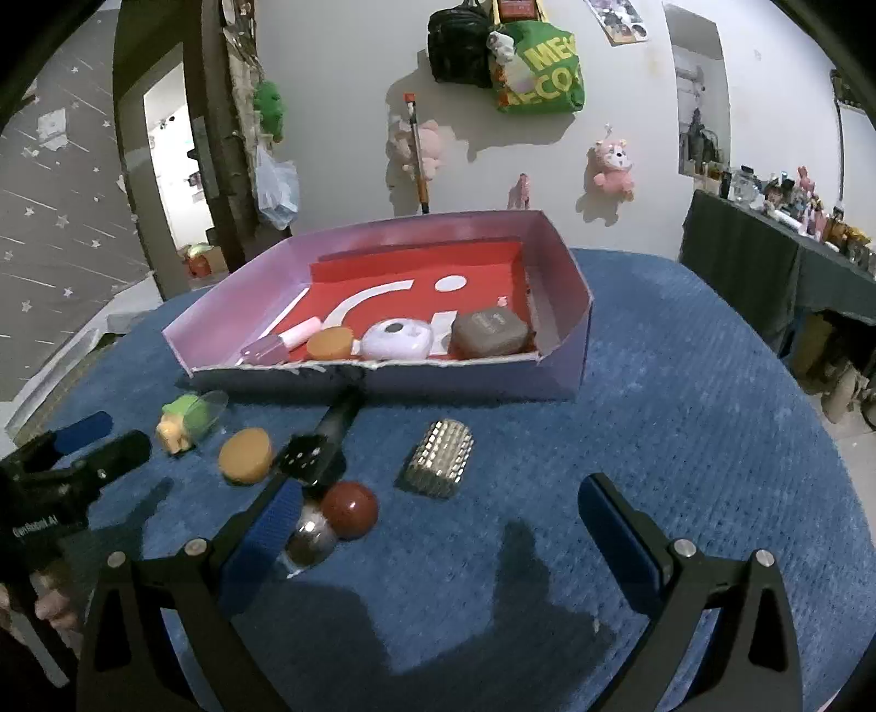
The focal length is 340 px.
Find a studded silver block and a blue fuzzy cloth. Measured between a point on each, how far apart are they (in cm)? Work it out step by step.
Studded silver block: pixel (436, 465), depth ≈ 14.5 cm
Blue fuzzy cloth: pixel (482, 599), depth ≈ 11.5 cm
Gap across the image ≈ 5.4 cm
Depth gap = 14.5 − 11.5 = 3.0 cm
Straight-line distance = √(gap across the image² + depth gap²) = √(5.4² + 3.0²) = 6.2 cm
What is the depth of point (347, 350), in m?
0.24
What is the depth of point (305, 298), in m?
0.37
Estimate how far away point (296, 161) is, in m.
1.17
